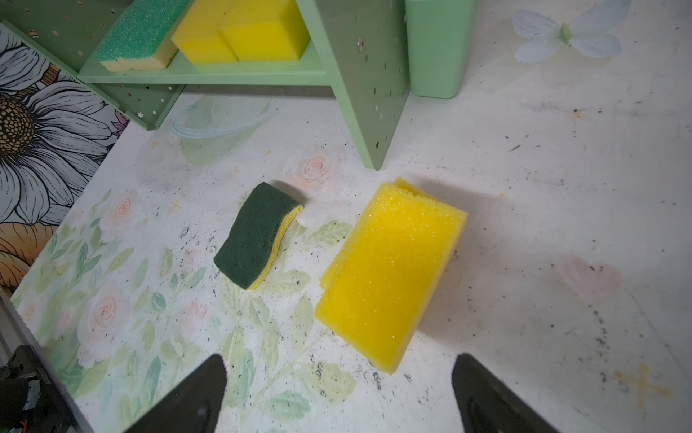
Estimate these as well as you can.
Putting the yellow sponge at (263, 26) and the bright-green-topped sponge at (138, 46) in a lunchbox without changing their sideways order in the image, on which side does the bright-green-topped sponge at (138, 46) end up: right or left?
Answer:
left
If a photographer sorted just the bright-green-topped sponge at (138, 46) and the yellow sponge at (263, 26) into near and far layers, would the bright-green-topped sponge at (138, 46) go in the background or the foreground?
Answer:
the background
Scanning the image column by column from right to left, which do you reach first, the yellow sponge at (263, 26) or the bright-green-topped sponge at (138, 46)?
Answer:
the yellow sponge
